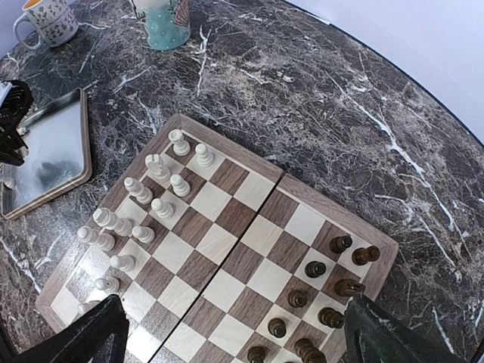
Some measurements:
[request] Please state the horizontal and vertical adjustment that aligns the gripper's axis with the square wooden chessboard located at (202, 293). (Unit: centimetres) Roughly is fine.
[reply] The gripper should go 3 centimetres left and 10 centimetres down.
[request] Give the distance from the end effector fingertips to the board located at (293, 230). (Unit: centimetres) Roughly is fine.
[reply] 15 centimetres away.
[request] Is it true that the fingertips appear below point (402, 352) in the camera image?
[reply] No.
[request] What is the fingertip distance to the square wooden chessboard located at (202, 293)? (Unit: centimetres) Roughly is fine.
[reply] Looks like 14 centimetres.
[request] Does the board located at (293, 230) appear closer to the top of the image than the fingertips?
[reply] Yes.
